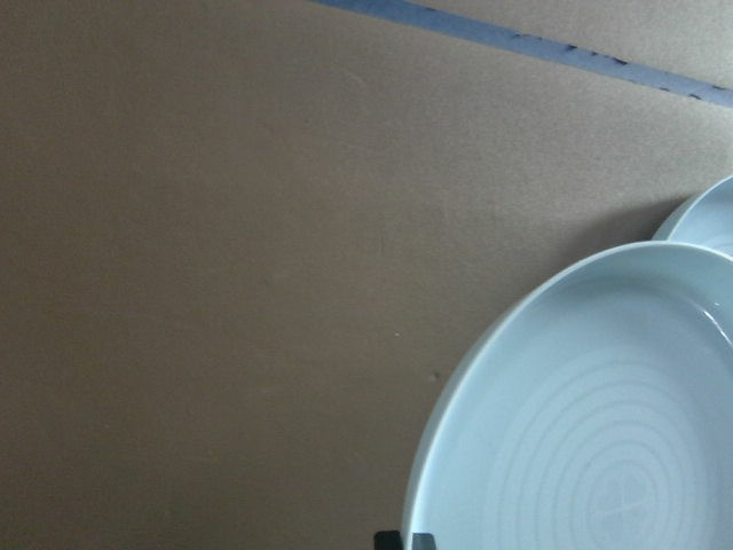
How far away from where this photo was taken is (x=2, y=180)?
18.6 cm

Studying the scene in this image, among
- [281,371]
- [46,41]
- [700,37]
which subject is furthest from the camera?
[700,37]

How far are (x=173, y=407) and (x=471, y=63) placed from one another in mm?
198

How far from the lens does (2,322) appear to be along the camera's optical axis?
7.46 inches

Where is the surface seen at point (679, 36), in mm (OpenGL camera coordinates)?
(171, 136, -294)

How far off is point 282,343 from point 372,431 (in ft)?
0.197

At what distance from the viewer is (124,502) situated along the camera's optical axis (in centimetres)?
20.9

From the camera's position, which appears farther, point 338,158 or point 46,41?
point 338,158

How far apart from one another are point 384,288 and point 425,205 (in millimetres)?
42

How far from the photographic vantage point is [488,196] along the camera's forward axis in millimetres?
257

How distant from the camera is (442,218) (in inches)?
9.81

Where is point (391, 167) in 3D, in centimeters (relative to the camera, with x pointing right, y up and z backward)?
(1.1, 5.1, -23.7)

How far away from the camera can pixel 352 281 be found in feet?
0.775

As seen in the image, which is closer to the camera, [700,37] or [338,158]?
[338,158]

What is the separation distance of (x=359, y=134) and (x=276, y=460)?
0.143 m

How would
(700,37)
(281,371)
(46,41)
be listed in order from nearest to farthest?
(46,41), (281,371), (700,37)

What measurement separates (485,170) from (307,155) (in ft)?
0.284

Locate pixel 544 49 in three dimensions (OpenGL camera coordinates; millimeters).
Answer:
(87, 114, -262)

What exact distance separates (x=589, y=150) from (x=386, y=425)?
0.173 m

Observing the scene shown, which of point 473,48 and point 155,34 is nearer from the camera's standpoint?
point 155,34

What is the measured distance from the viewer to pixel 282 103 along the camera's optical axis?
217mm

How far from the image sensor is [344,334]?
0.237 meters

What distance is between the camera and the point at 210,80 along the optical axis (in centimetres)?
20.7
